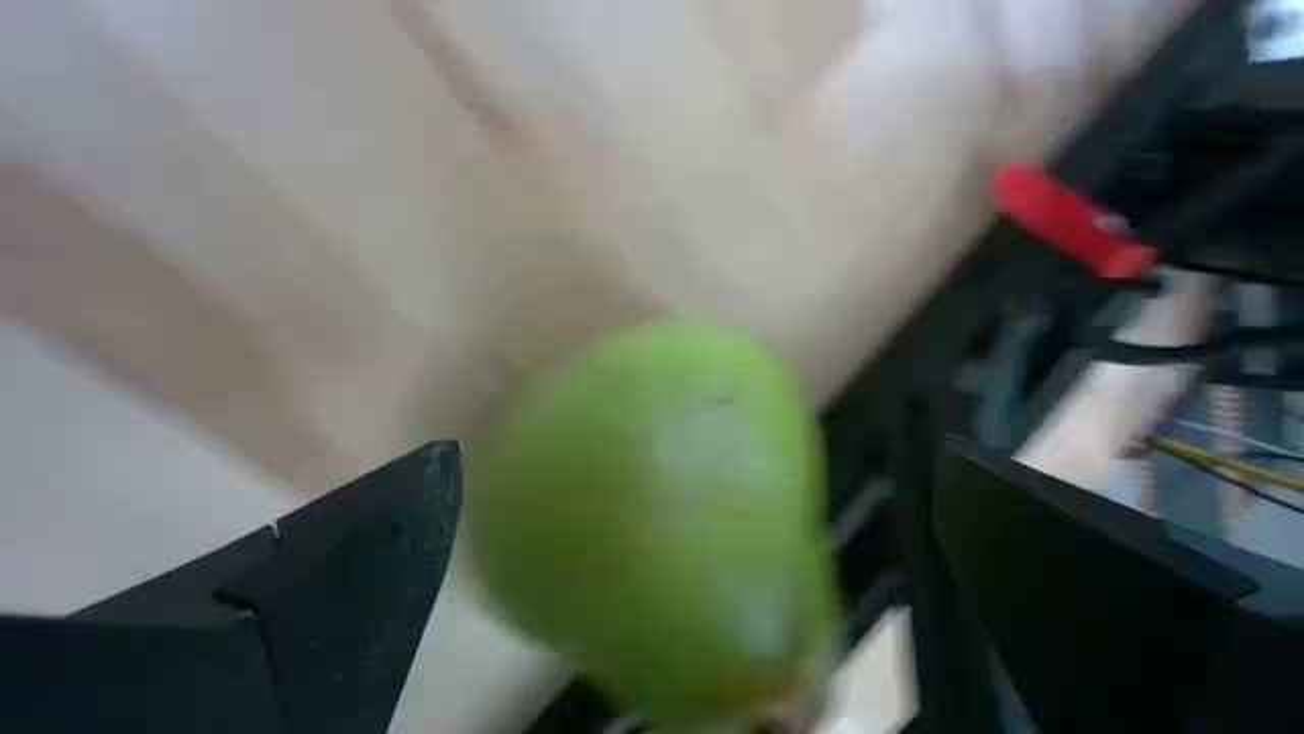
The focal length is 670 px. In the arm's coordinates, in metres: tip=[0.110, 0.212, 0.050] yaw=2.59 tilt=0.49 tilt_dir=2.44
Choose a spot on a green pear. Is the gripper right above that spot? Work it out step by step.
Green pear: pixel (644, 480)
Going straight down, the gripper lands at: (628, 400)
Gap right in the image ≈ -0.002 m
Gap up in the image ≈ -0.012 m
Image right, in the arm's axes = (cos(yaw), sin(yaw)) = (cos(2.59), sin(2.59)) = (-0.852, 0.524)
Image up, in the arm's axes = (-sin(yaw), cos(yaw)) = (-0.524, -0.852)
Move = gap right × image right + gap up × image up = -0.002 × (-0.852, 0.524) + (-0.012) × (-0.524, -0.852) = (0.008, 0.009) m
Target = tip + move = (0.110, 0.212) + (0.008, 0.009) = (0.118, 0.221) m
Distance to move = √(0.008² + 0.009²) = 0.012 m
Lined up (within 0.02 m)? 0.012 < 0.02, so yes
